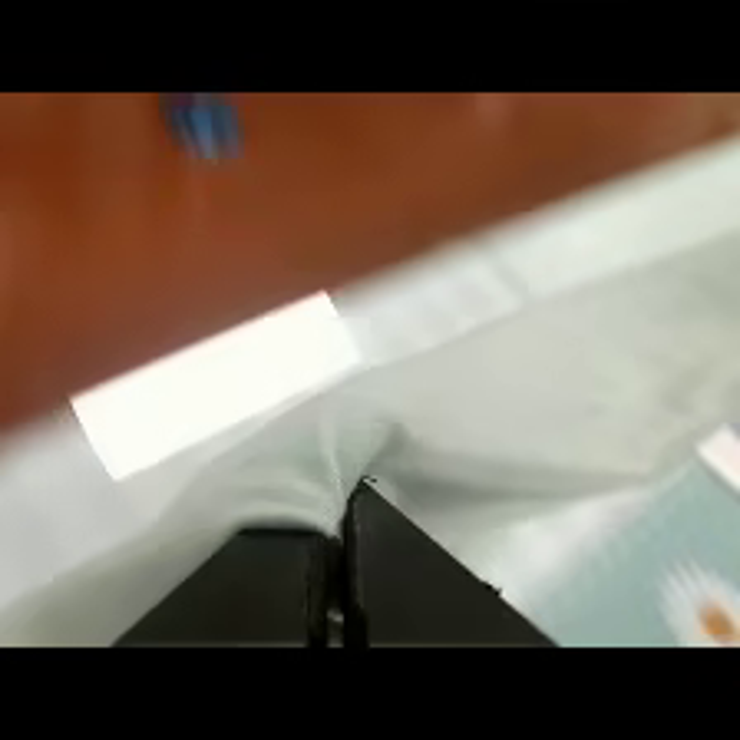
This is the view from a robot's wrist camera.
[request] how far is it the spot at (44, 523) to the spot at (533, 325)
Use inches. Leave out the unit.
[reply] 24.7
[request] Who is nearer to the camera, the spot at (44, 523) or the spot at (533, 325)?
[reply] spot at (44, 523)
[request] Compute the depth of the spot at (639, 384) in camera coordinates. Use inches. Leave out the unit.
[reply] 39.5
[request] Give me the depth of the spot at (526, 414). Use inches. Leave out the unit.
[reply] 35.9
[request] Measure how far the spot at (639, 384) and the spot at (41, 401) are from each other. Use inches. Leave out the unit.
[reply] 27.8
